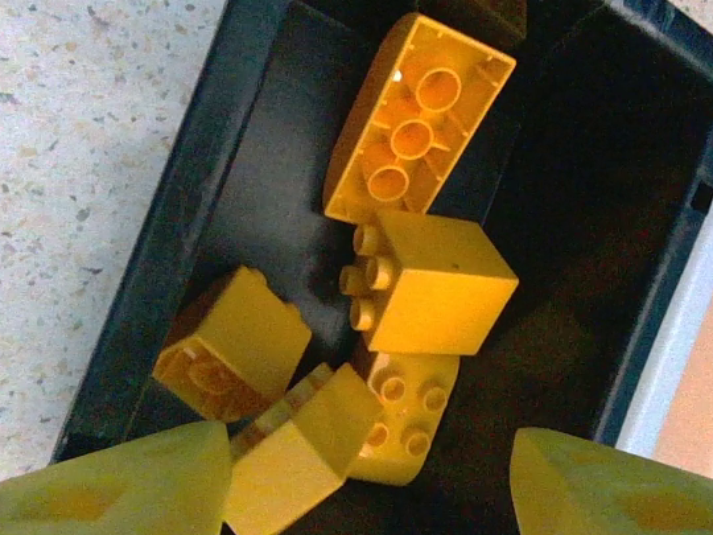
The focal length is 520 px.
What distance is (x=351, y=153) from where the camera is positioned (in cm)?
14.7

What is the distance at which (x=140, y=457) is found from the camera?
7.5 centimetres

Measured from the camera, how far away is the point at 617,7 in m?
0.12

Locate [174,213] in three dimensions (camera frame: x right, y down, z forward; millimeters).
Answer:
(-32, -9, 89)

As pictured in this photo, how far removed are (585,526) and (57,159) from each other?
0.15 m

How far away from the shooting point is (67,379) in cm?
15.5

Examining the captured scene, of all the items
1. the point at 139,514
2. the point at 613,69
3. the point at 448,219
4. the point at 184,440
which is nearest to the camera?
the point at 139,514

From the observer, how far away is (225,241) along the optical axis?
0.16 meters

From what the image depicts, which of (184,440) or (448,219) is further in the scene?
(448,219)

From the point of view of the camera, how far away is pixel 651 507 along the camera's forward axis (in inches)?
2.73

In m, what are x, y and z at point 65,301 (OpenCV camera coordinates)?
(-0.086, 0.010, 0.152)

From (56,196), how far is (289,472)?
10.1 cm

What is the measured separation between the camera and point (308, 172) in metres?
0.17

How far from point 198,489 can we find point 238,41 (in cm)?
7.4

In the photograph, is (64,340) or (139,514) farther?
(64,340)

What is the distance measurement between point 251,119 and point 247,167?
0.01 m

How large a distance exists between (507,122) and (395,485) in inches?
5.18

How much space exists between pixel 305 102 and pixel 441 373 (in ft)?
0.32

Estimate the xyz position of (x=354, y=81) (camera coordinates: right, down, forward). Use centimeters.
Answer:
(-0.1, -6.0, 16.5)

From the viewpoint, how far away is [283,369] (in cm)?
14.8

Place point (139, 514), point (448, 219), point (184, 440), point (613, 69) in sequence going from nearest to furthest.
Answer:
point (139, 514)
point (184, 440)
point (613, 69)
point (448, 219)

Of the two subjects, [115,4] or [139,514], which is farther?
[115,4]

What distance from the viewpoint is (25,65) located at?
0.456 ft
